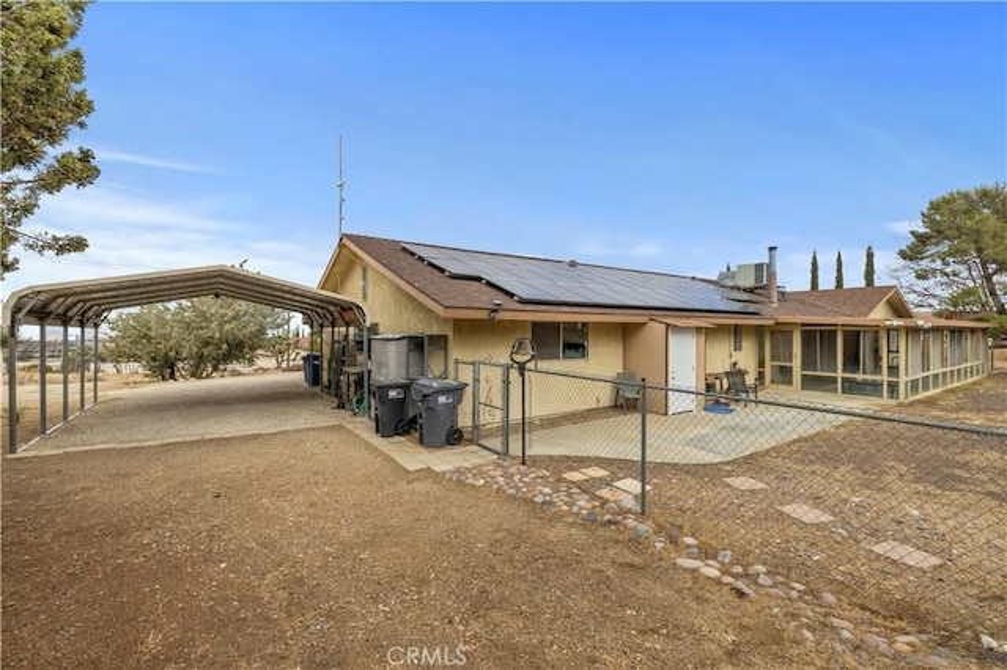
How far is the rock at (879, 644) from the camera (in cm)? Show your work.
Edge pixels: (861, 638), (893, 650)
Real size ≈ 20.4 cm
Size in the image = √((893 - 861)² + (650 - 638)²) = 34 px
Focal length ≈ 440 px
Depth = focal length × real size / size in the image = 440 × 20.4 / 34 = 264.0 cm
